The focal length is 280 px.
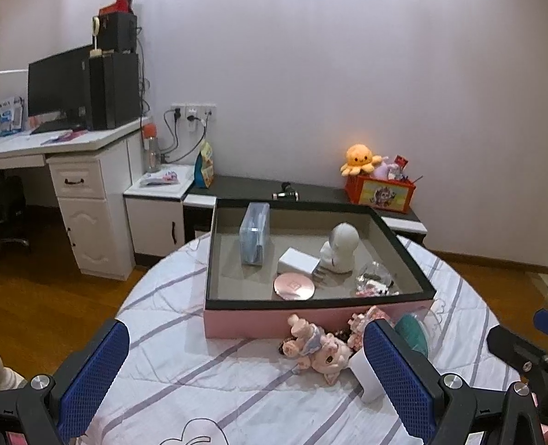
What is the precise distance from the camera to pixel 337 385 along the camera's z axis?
0.250 metres

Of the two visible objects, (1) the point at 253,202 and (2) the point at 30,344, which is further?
(2) the point at 30,344

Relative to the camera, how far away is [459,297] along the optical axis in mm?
380

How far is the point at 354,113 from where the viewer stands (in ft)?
4.492

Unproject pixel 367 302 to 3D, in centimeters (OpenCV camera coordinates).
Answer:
(10.4, 8.5, 29.0)

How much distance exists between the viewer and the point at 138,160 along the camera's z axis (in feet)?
4.274

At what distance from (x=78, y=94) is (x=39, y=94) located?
326mm

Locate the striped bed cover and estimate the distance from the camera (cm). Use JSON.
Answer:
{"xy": [177, 397], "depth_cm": 21.5}

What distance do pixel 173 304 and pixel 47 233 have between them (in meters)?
1.863

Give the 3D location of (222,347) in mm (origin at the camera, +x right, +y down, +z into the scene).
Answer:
(-52, 132, 276)

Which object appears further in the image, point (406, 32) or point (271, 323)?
point (406, 32)

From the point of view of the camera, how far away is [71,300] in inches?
42.83

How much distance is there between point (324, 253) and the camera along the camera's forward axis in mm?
405

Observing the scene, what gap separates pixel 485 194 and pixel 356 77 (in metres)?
1.160

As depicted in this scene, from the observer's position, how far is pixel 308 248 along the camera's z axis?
17.87 inches

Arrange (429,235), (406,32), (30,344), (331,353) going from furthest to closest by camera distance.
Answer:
(429,235)
(406,32)
(30,344)
(331,353)

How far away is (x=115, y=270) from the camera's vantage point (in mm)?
1245

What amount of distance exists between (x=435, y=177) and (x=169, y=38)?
1669 mm
